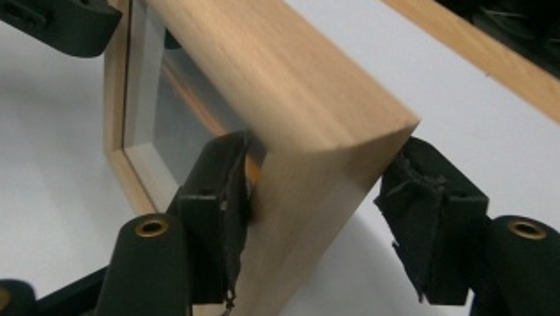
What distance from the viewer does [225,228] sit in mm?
71

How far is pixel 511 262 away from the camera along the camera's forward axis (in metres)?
0.061

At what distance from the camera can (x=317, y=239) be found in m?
0.095

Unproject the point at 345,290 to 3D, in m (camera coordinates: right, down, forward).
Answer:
(0.031, 0.062, 0.181)

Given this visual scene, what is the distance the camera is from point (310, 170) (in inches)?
2.81

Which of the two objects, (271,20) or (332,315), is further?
(332,315)

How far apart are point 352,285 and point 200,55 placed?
13.7 cm

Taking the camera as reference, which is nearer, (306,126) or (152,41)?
(306,126)

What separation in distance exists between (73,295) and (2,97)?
21.3 centimetres

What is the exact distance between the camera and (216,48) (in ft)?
0.279

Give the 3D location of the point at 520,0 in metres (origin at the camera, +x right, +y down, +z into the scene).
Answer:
(1.074, -0.703, 1.694)

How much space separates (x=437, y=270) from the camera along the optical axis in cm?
7.6

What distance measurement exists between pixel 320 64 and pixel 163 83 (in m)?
0.071

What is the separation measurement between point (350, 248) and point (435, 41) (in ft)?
0.736

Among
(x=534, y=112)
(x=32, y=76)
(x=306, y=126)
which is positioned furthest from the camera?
(x=534, y=112)

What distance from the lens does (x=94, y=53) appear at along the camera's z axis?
0.405ft

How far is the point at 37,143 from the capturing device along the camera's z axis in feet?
0.675

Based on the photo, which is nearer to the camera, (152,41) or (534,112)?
(152,41)

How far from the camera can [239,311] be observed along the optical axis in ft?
0.377

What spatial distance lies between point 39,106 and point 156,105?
0.385 feet

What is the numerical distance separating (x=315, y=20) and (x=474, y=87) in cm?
13.9

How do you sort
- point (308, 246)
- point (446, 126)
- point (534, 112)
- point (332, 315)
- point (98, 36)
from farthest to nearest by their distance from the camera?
1. point (534, 112)
2. point (446, 126)
3. point (332, 315)
4. point (98, 36)
5. point (308, 246)

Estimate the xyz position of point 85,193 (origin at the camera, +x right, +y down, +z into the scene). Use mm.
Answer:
(-98, 18, 193)
